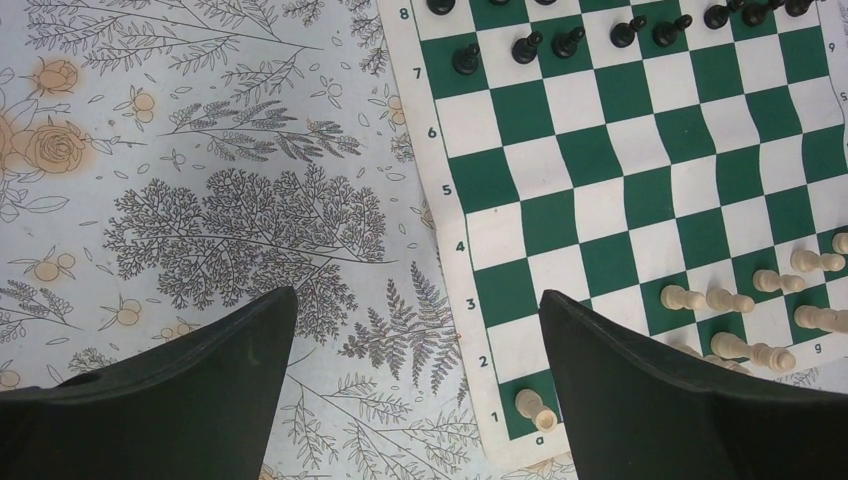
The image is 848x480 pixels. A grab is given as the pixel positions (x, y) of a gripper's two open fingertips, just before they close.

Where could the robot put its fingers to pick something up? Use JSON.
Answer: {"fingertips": [[559, 10], [573, 78]]}

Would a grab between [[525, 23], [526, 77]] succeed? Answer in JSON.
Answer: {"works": true}

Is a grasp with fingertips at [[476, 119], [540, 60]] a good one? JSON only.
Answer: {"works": false, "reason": "slips"}

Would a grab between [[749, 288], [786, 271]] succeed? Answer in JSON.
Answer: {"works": true}

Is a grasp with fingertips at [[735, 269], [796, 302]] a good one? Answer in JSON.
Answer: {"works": true}

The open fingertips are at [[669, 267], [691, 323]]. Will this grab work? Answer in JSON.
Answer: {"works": true}

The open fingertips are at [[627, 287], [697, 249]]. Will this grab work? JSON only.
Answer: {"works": false, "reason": "misses"}

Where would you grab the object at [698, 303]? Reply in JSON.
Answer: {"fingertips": [[648, 280], [704, 311]]}

